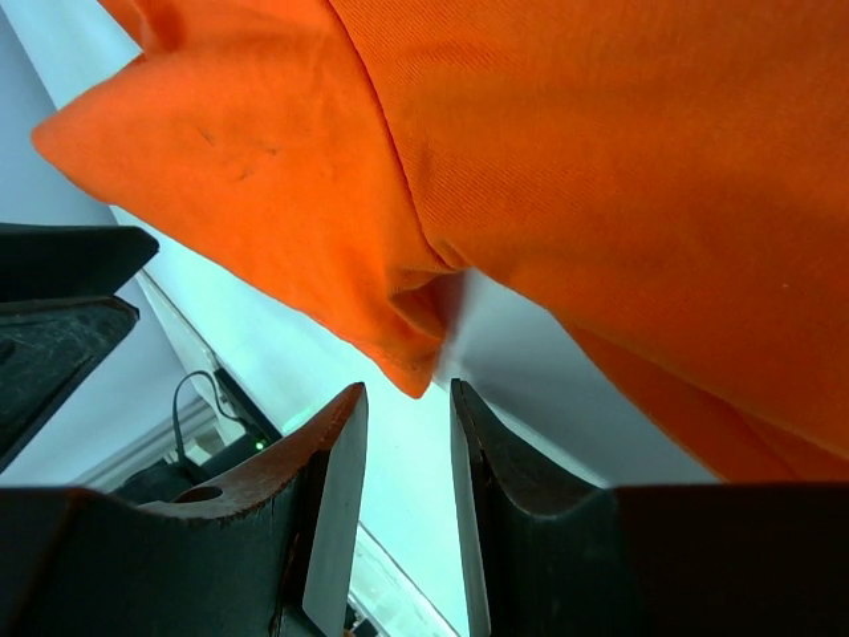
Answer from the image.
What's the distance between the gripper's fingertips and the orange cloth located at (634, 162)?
about 3.8 inches
